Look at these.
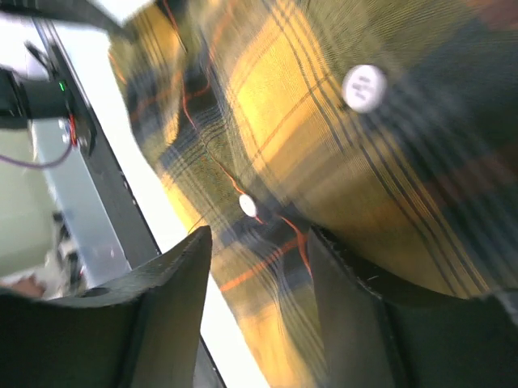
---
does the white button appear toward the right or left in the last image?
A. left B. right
B
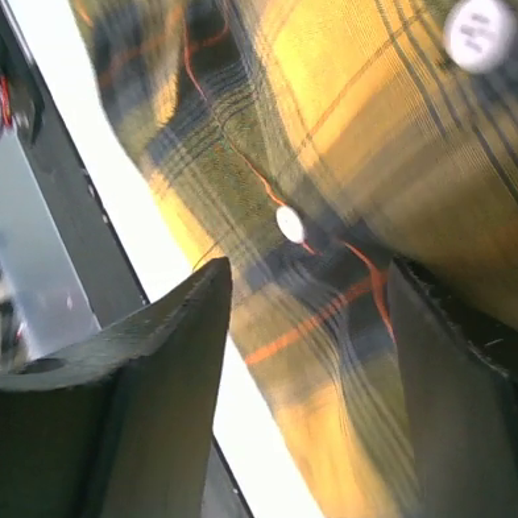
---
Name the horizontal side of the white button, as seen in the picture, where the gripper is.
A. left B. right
A
